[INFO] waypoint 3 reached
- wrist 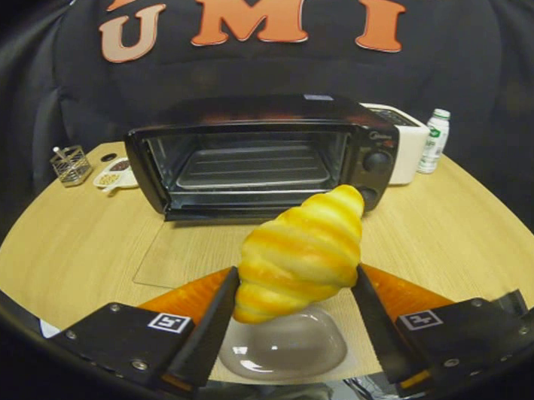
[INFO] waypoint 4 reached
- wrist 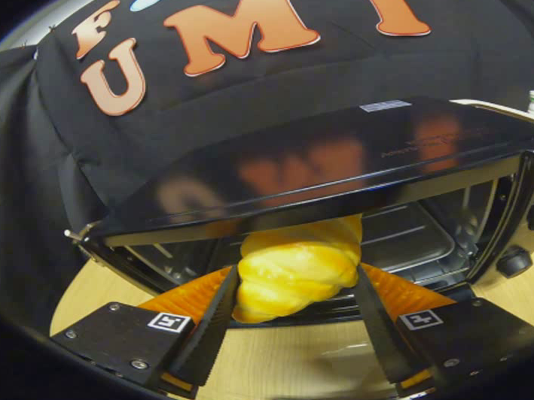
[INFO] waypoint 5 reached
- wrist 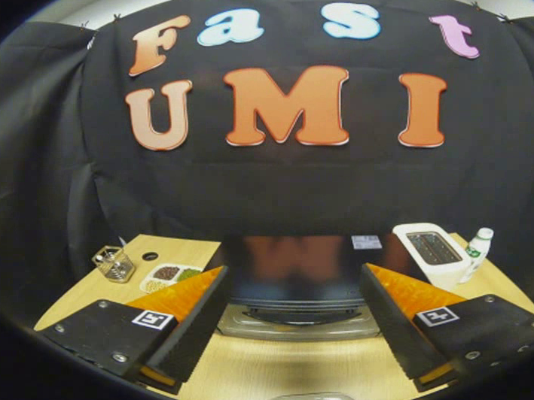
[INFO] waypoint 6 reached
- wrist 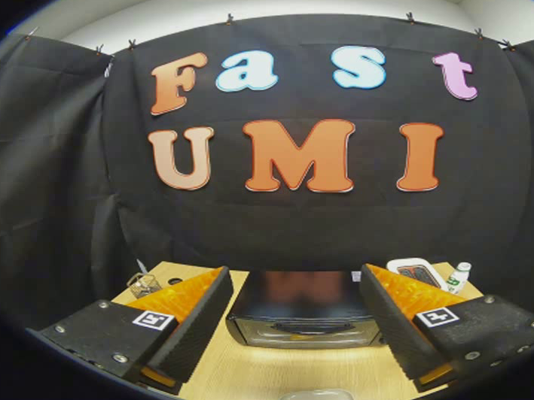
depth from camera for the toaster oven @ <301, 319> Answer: 0.436 m
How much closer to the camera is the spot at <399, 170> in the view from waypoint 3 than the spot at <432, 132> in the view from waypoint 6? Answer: 0.249 m
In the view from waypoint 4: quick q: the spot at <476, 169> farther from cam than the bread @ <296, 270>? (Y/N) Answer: N
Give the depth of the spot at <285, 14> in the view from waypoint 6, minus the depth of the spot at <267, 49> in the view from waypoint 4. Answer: 0.187 m
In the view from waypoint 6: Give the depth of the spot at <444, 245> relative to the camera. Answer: 0.801 m
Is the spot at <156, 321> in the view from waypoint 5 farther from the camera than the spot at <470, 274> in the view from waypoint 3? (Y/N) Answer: N
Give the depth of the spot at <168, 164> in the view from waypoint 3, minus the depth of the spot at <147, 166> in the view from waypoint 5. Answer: -0.571 m
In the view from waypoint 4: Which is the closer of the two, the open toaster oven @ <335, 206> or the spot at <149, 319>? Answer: the spot at <149, 319>
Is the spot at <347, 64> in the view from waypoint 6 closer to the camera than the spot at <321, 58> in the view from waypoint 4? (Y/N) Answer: N
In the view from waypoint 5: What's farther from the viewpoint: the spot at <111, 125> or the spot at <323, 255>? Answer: the spot at <111, 125>
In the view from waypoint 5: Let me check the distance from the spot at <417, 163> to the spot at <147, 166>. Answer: 1.039 m
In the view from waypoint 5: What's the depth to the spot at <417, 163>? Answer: 0.700 m
